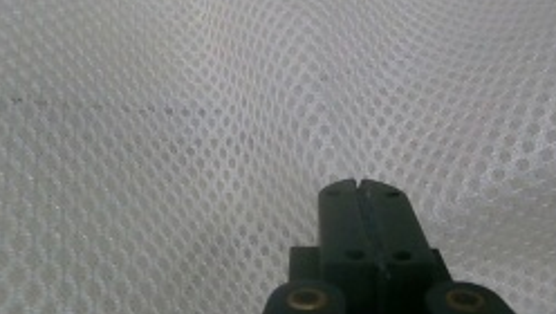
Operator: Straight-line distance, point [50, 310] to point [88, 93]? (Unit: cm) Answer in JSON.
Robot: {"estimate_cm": 8.4}
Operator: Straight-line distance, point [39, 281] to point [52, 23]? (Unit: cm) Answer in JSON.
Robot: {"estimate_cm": 10.0}
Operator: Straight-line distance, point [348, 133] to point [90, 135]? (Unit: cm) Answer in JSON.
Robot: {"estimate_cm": 8.7}
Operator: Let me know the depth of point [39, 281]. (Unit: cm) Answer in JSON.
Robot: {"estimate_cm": 12.1}
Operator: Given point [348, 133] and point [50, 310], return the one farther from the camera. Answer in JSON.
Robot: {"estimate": "point [348, 133]"}
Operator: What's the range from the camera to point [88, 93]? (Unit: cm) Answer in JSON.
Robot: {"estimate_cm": 17.6}
